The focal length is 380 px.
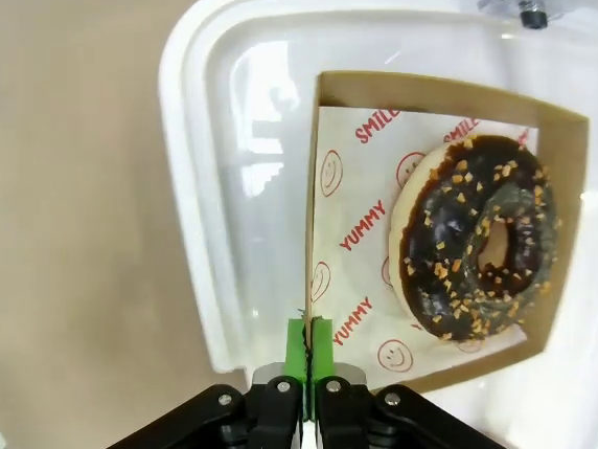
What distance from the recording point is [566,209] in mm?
157

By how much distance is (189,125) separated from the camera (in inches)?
5.94

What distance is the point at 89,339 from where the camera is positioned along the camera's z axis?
0.676 ft

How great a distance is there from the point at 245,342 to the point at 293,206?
7.0 centimetres

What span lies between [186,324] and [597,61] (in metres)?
0.287

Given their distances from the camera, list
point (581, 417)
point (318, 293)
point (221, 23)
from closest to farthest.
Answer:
point (221, 23) → point (318, 293) → point (581, 417)

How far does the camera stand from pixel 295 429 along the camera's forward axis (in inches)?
3.31

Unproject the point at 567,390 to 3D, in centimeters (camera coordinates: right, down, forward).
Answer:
(20.2, 12.3, 21.4)

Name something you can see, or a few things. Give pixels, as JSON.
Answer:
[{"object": "cardboard box", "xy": [312, 211]}]

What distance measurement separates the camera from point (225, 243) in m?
0.166

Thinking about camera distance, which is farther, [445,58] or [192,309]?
[192,309]

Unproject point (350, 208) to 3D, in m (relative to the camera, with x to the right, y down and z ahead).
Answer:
(0.022, -0.007, 0.161)

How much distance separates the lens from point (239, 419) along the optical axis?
9.3 centimetres

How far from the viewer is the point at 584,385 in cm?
21.3

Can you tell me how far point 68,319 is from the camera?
0.666 ft

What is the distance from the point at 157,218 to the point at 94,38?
10.4cm

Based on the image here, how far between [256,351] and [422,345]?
85mm

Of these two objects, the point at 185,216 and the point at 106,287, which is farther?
the point at 106,287
